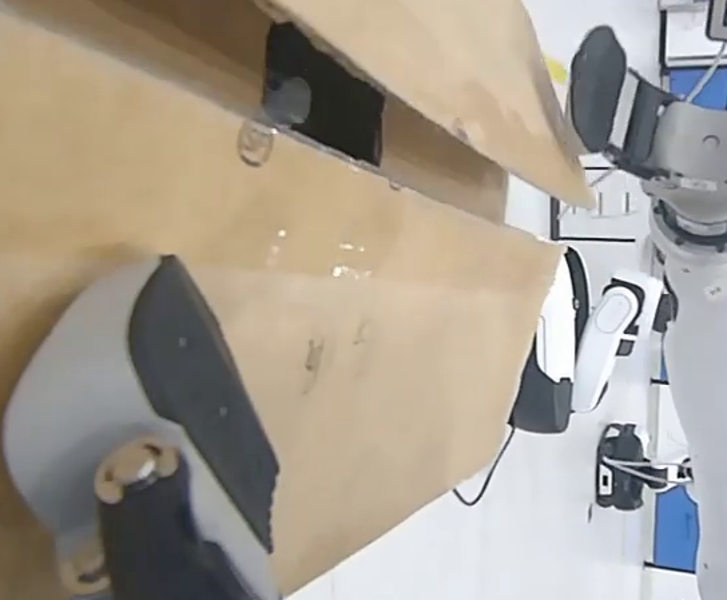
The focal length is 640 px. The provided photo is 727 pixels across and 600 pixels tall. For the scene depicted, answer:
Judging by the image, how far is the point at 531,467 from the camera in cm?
320.1

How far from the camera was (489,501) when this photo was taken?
8.763ft

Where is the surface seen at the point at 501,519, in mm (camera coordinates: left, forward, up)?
(-613, 2844, -992)

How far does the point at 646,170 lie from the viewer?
0.30 m

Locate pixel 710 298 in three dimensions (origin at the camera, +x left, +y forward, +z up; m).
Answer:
(-0.215, 0.366, 0.000)

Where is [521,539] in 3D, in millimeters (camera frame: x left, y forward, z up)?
(-772, 3113, -1194)

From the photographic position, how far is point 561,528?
3808 millimetres

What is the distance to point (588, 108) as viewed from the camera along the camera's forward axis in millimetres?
272

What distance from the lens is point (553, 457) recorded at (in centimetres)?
357.0

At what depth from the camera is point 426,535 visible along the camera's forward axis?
85.33 inches

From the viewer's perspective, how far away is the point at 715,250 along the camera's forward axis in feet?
1.13

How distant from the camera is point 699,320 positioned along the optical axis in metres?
0.38
